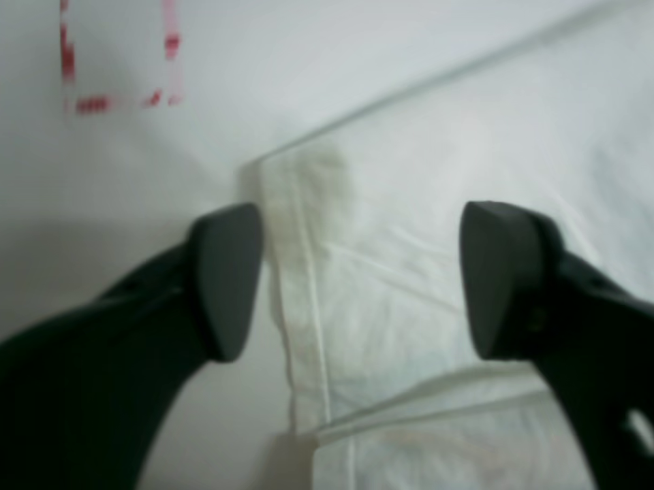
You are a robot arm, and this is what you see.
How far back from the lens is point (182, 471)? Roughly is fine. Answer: 23 centimetres
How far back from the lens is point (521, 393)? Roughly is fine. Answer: 18 centimetres
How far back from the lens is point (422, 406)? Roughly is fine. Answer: 20 centimetres
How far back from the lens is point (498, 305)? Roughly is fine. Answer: 8 centimetres
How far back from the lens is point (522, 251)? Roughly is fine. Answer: 7 centimetres
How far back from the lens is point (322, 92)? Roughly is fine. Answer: 23 centimetres
